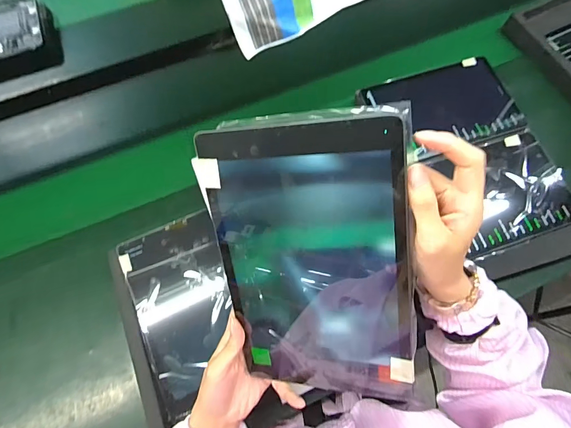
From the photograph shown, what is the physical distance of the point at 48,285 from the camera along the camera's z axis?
52.9cm

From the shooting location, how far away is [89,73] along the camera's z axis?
31.08 inches

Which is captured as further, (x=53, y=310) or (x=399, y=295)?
(x=53, y=310)

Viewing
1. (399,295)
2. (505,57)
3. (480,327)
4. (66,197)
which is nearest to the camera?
(399,295)

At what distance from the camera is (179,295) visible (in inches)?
19.81

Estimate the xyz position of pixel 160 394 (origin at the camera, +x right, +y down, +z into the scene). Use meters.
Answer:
(-0.155, 0.226, 0.455)

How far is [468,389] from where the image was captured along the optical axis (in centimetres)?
34.8

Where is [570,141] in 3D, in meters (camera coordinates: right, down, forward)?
(0.577, -0.147, 0.663)

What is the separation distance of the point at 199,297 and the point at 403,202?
0.352m

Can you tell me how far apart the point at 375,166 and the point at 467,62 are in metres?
0.534

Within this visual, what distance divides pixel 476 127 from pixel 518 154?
0.080 meters

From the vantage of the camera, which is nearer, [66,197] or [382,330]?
[382,330]

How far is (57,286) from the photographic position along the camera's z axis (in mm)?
530

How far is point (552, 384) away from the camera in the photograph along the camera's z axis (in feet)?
3.181

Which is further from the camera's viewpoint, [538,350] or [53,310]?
[53,310]

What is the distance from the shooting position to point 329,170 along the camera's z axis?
25.8cm

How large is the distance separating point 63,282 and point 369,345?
0.454m

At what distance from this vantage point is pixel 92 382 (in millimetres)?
486

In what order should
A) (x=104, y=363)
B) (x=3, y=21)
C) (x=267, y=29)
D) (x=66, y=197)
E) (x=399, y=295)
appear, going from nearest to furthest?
(x=399, y=295) → (x=267, y=29) → (x=104, y=363) → (x=66, y=197) → (x=3, y=21)

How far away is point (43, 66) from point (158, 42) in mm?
236

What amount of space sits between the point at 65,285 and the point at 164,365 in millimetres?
193

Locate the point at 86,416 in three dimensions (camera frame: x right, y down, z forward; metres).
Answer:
(-0.249, 0.256, 0.466)

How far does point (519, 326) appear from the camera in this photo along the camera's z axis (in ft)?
1.068
